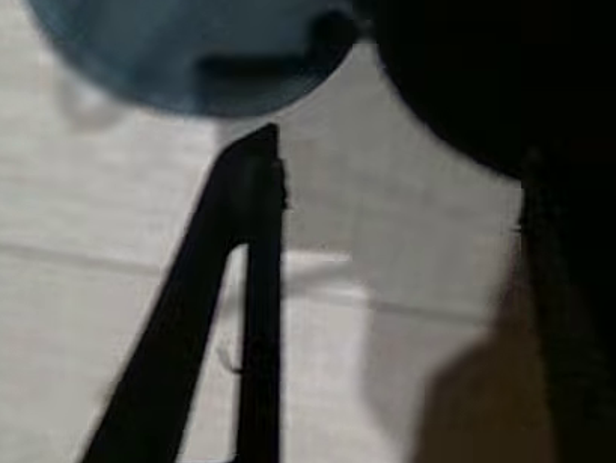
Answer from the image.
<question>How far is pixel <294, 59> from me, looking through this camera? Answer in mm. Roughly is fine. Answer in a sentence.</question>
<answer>Looking through the camera, pixel <294, 59> is about 208 mm away.</answer>
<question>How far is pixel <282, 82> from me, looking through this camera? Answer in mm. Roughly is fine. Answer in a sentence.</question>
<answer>Looking through the camera, pixel <282, 82> is about 211 mm away.</answer>
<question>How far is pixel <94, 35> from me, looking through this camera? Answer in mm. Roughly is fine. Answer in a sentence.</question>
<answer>Looking through the camera, pixel <94, 35> is about 211 mm away.</answer>
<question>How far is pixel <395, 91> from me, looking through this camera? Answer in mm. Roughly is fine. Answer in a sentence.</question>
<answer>Looking through the camera, pixel <395, 91> is about 209 mm away.</answer>
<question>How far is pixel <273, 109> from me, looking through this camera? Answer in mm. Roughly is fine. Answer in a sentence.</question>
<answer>Looking through the camera, pixel <273, 109> is about 216 mm away.</answer>
